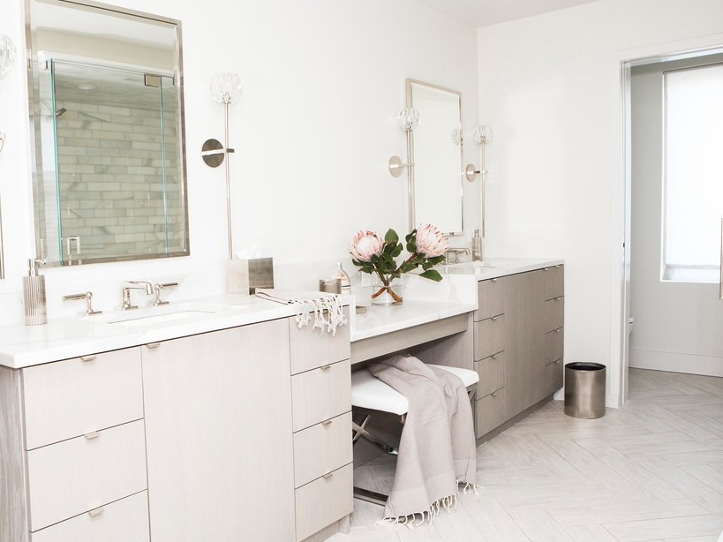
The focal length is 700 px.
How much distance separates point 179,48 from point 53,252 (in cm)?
87

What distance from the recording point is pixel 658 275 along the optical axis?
4904mm

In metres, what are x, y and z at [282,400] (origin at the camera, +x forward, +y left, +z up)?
(2.22, 0.25, -0.41)

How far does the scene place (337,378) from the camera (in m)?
2.44

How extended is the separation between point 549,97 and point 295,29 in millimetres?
1900

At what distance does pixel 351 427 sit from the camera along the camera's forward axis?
8.37 ft

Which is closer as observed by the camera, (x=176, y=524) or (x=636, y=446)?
(x=176, y=524)

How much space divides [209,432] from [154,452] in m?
0.19

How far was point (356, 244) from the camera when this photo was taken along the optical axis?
3139 mm

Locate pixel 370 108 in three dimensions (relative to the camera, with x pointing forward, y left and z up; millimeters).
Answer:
(3438, -42, 801)

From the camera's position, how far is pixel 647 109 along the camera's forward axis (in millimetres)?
4811

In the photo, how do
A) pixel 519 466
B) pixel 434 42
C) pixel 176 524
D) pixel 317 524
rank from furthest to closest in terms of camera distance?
pixel 434 42
pixel 519 466
pixel 317 524
pixel 176 524

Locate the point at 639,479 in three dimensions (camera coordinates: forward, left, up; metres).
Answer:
(3.01, -1.18, -0.88)

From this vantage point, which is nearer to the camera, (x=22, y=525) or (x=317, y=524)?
(x=22, y=525)

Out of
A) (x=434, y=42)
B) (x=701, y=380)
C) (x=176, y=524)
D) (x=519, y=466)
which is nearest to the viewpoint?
(x=176, y=524)

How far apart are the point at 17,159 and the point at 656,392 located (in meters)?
3.87

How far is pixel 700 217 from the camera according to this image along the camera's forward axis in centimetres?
470

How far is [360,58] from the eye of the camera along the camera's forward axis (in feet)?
11.1

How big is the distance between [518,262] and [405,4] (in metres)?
1.56

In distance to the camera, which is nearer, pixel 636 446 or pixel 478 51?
pixel 636 446

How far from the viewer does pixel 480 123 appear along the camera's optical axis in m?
4.47

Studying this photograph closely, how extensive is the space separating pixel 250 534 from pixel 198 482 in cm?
29

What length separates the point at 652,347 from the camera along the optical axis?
4995 millimetres
